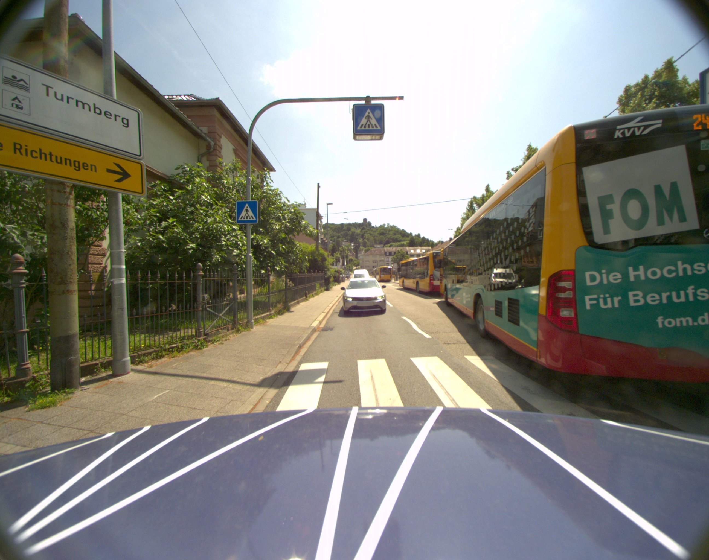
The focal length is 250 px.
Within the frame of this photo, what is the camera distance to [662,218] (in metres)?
2.35

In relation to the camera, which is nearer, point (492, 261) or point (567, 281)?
point (567, 281)

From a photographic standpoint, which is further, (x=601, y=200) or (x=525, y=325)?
(x=525, y=325)

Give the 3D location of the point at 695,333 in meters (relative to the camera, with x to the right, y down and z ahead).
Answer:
(3.16, 0.47, 2.31)

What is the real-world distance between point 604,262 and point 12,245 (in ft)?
23.7

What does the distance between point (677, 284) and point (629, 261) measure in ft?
1.34

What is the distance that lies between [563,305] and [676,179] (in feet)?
4.80

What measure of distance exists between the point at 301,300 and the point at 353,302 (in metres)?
4.68

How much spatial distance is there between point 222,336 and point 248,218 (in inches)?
118

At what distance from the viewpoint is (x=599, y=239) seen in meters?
2.48

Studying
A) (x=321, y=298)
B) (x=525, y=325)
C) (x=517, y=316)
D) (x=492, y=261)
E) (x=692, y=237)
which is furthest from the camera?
(x=321, y=298)

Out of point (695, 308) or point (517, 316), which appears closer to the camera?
point (695, 308)

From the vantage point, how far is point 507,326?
3975 mm

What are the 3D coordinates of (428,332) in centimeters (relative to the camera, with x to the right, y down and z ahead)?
(201, 138, 690)

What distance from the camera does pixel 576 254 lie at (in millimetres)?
2518

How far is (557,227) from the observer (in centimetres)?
264

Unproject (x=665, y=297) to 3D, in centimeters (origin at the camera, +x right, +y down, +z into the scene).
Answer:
(293, 14, 236)

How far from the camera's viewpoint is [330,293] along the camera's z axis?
69.1 feet

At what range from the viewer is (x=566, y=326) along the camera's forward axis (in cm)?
268

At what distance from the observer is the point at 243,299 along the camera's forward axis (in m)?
13.4

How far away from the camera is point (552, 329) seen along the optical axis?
2731 mm

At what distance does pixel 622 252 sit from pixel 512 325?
172 cm

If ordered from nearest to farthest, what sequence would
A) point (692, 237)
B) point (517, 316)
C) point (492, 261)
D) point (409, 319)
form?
point (692, 237)
point (517, 316)
point (492, 261)
point (409, 319)
